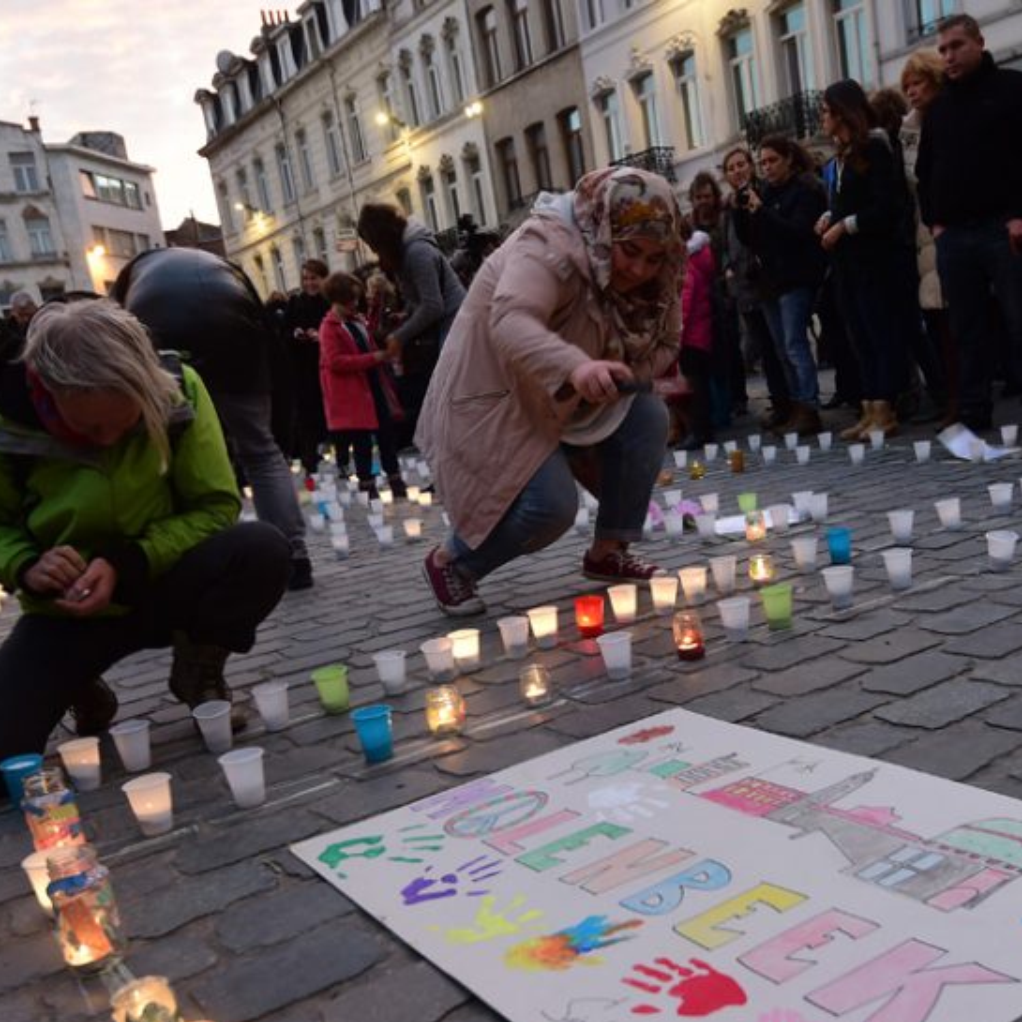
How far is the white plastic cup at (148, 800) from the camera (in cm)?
286.5
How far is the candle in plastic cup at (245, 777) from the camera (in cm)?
296.1
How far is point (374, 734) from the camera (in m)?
3.15
